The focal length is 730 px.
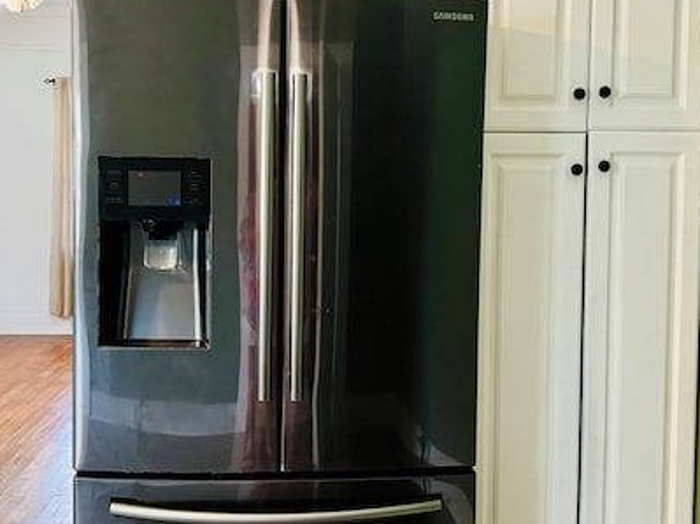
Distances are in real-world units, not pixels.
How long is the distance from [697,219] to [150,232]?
4.32ft

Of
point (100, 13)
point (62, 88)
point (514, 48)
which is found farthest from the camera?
point (62, 88)

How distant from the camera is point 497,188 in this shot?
1.79 m

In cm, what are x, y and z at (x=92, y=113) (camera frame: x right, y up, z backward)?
(-52, 30, -145)

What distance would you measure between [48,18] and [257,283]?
5.57 m

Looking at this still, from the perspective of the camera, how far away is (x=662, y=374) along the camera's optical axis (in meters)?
1.86

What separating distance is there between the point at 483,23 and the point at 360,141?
0.37m

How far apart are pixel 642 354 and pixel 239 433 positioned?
1017mm

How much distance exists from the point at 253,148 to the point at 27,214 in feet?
17.9

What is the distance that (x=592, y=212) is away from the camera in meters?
1.81

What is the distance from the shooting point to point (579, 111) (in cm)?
179

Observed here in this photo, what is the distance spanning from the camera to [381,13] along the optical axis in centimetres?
150

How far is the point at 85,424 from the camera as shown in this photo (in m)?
1.51

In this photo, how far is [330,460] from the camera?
1.57m

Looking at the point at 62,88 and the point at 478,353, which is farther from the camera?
the point at 62,88

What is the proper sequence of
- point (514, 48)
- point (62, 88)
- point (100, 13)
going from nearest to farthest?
point (100, 13) → point (514, 48) → point (62, 88)

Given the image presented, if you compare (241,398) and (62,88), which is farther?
(62,88)

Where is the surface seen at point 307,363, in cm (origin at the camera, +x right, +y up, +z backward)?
(-9, -21, -154)

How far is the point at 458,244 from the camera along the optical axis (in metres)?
1.58

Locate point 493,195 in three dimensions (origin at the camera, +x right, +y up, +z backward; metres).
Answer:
(0.35, 0.16, -1.79)

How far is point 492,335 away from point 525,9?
2.61 feet

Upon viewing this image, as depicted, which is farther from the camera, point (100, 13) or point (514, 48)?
point (514, 48)

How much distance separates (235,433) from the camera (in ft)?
5.04
